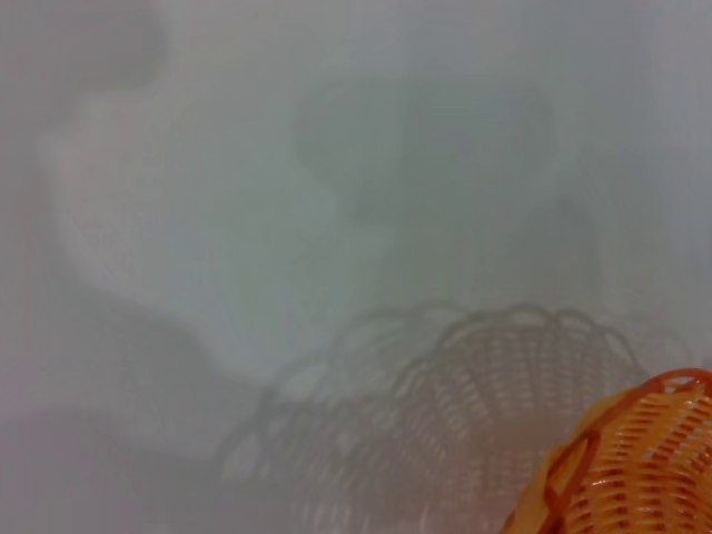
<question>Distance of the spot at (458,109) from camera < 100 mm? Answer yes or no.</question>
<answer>no</answer>
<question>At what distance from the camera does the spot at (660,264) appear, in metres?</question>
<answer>around 0.328 m</answer>
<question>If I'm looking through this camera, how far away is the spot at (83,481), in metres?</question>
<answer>around 0.173 m</answer>
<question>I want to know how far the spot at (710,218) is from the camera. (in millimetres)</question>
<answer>around 357 mm</answer>
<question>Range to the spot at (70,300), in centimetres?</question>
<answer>around 17.2 cm</answer>
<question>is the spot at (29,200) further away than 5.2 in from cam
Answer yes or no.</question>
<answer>yes</answer>
